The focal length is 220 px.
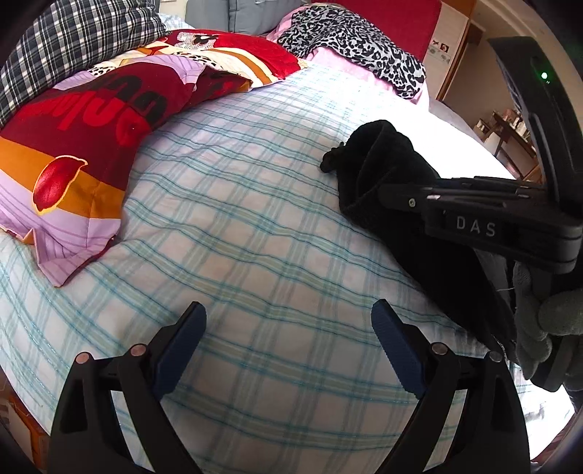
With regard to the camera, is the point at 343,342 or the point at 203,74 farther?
the point at 203,74

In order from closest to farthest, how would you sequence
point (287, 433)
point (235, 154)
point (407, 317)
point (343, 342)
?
1. point (287, 433)
2. point (343, 342)
3. point (407, 317)
4. point (235, 154)

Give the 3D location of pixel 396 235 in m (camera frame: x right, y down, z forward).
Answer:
(0.087, -0.004, 0.166)

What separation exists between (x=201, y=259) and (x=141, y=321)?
6.2 centimetres

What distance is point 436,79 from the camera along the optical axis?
2266mm

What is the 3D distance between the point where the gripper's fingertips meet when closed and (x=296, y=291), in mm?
19

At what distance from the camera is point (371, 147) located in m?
0.163

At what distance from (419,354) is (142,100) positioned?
0.245m

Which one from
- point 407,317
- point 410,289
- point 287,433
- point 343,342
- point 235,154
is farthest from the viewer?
point 235,154

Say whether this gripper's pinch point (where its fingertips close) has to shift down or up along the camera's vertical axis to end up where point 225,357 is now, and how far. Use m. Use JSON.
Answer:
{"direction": "down", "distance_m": 0.027}

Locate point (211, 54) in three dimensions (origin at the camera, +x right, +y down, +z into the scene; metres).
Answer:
(-0.113, -0.273, 0.230)

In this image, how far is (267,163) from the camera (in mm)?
221

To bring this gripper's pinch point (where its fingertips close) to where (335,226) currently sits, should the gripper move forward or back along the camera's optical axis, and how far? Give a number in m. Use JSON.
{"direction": "forward", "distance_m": 0.062}

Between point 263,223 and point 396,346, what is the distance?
13.2cm

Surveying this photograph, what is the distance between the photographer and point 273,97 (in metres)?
0.326

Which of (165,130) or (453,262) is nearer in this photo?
(453,262)

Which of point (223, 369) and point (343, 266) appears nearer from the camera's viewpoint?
point (223, 369)

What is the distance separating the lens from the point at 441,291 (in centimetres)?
14.7

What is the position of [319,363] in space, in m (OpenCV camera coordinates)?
(0.017, 0.069, 0.111)

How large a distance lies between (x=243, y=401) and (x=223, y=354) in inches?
1.09

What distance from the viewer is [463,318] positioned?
5.46 inches

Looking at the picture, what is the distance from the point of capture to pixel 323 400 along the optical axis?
3.87 inches

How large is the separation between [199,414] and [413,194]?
17.4 cm

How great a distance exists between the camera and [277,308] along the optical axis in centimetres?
13.5

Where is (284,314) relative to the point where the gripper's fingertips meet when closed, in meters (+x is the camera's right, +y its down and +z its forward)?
(-0.003, 0.011, 0.002)

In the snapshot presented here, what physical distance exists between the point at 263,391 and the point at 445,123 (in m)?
0.740

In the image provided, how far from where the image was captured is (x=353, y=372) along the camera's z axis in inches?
4.42
